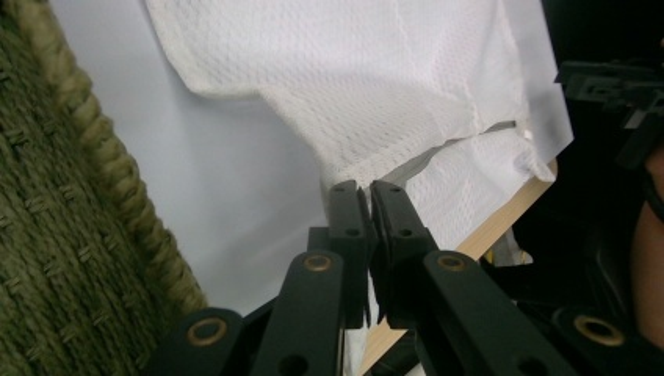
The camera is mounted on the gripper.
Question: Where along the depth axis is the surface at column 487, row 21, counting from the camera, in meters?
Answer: 0.36

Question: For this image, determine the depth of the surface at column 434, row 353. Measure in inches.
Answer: 3

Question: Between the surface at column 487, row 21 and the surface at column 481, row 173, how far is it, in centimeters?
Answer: 17

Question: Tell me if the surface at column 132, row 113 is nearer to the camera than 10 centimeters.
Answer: nope

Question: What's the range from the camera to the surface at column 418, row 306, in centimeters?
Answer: 8

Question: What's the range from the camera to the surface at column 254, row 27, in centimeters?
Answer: 21

